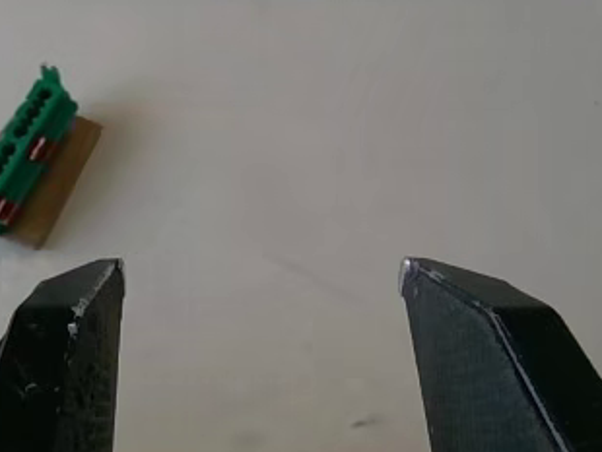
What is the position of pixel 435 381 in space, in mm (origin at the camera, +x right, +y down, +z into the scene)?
(16, 19, 94)

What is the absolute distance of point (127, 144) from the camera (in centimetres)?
21.3

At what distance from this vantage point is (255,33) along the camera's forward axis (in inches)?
9.56

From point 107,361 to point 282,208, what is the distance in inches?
4.86

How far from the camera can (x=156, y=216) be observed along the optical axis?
0.200 metres

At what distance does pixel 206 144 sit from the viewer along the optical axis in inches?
8.50

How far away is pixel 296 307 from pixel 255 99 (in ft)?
0.229

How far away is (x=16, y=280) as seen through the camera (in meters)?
0.186

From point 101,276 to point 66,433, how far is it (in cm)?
2.5

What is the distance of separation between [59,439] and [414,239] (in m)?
0.151

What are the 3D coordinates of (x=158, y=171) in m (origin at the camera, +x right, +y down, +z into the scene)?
(-0.040, -0.015, 0.209)

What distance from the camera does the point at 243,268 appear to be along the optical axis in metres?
0.194

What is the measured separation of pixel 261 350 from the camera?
0.182 m

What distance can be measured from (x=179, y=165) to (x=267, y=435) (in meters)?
0.080

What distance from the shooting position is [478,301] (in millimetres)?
83

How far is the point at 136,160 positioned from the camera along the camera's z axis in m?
0.210

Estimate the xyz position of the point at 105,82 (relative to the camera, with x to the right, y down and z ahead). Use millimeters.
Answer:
(-59, -44, 226)
